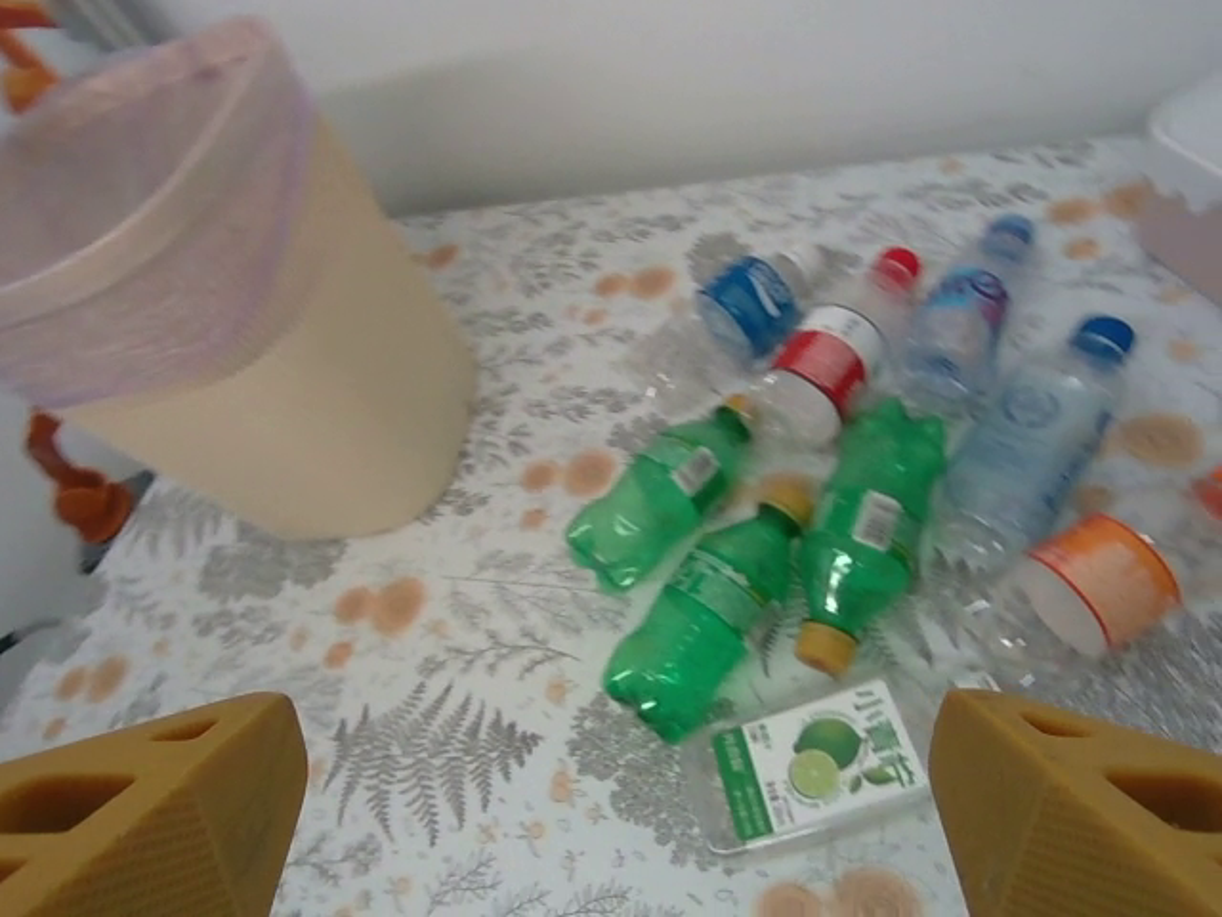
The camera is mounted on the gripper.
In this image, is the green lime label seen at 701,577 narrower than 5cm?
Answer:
yes
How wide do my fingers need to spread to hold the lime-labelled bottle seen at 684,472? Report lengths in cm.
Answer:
5.8
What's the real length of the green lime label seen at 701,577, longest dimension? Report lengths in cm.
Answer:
5.2
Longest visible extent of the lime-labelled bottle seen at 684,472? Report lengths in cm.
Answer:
14.9
